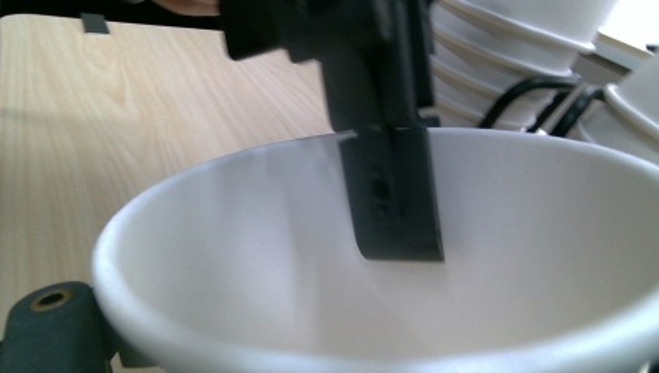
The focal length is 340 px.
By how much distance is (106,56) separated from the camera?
315mm

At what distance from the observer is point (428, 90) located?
0.379ft

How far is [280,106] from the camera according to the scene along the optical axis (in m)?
0.331

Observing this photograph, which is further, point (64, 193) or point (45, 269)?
point (64, 193)

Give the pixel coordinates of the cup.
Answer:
[235, 257]

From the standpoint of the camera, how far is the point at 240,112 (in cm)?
30.3

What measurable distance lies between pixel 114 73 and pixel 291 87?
0.545 feet

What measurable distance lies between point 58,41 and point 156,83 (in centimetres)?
10.6

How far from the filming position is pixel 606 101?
14.1cm

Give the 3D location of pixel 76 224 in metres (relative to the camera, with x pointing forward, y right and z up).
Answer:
(0.176, -0.133, -0.020)

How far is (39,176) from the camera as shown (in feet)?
0.633

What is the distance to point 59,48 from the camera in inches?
11.91

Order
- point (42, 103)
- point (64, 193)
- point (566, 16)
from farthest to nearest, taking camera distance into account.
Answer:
point (42, 103) → point (64, 193) → point (566, 16)

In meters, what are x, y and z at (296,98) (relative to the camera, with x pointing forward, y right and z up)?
(0.353, -0.034, 0.091)

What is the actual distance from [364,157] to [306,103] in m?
0.290

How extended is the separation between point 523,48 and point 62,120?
0.940 feet

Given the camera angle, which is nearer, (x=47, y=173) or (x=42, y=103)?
(x=47, y=173)

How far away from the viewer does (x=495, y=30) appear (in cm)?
15.4
